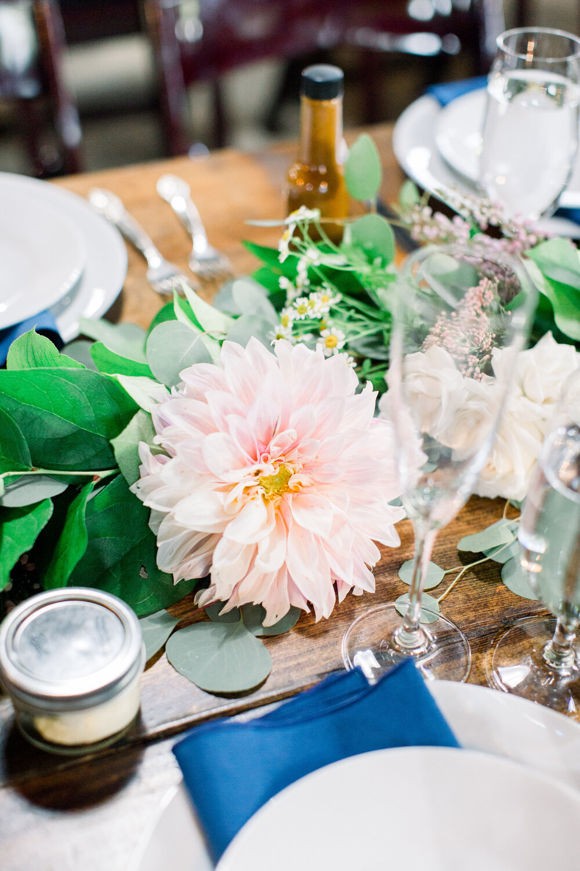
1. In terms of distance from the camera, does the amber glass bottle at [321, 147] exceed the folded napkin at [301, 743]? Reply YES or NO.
YES
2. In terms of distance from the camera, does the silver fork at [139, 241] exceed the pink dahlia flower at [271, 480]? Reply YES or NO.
YES
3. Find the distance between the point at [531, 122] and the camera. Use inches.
The distance between the lens and the point at [531, 122] is 32.8 inches.
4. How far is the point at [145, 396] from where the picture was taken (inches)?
In this image, the depth of the point at [145, 396] is roughly 25.0 inches.
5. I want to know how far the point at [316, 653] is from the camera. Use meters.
The point at [316, 653] sits 0.613 meters from the camera.
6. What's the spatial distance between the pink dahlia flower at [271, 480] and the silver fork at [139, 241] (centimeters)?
The estimated distance from the silver fork at [139, 241] to the pink dahlia flower at [271, 480] is 38.4 centimeters.
